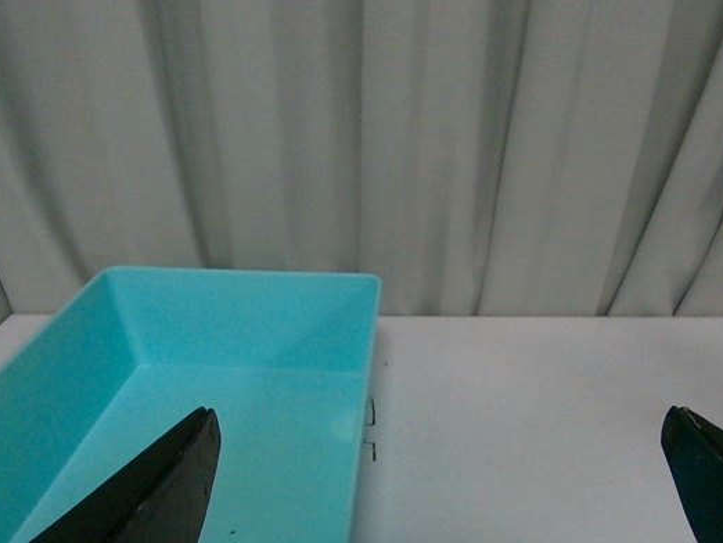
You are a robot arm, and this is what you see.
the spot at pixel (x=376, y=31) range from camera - 44 cm
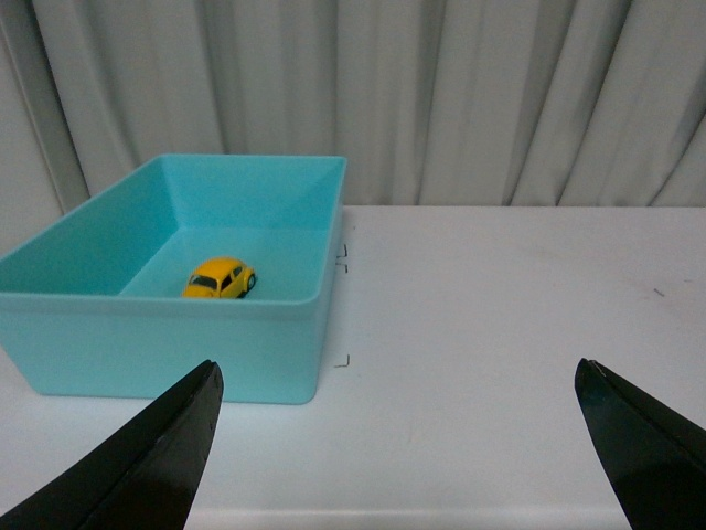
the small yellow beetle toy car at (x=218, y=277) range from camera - 41 cm
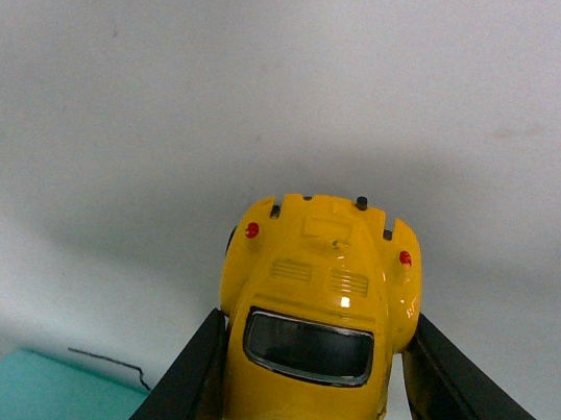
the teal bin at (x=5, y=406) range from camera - 15 cm
